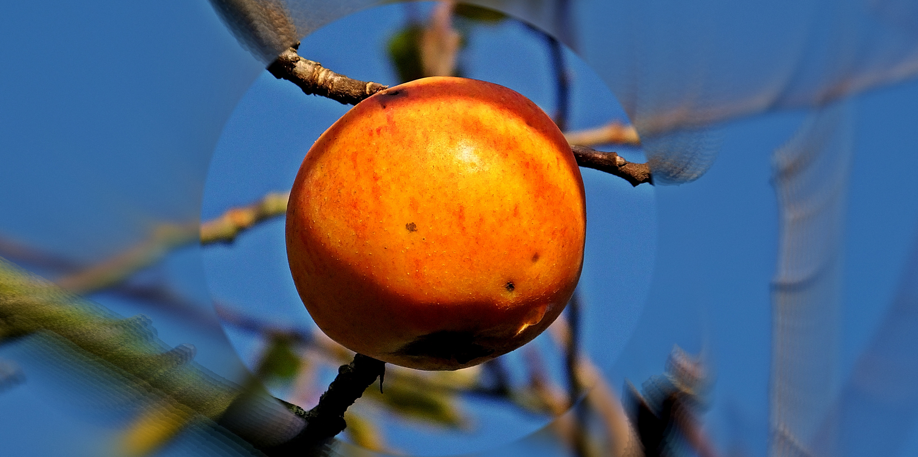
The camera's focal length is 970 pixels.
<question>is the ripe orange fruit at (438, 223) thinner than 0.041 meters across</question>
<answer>no</answer>
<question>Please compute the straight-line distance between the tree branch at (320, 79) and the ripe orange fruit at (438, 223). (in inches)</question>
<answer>2.7</answer>
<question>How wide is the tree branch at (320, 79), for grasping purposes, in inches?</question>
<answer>0.3</answer>
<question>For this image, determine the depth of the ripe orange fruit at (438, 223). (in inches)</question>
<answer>8.0</answer>
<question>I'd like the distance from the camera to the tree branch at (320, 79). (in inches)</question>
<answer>9.9</answer>
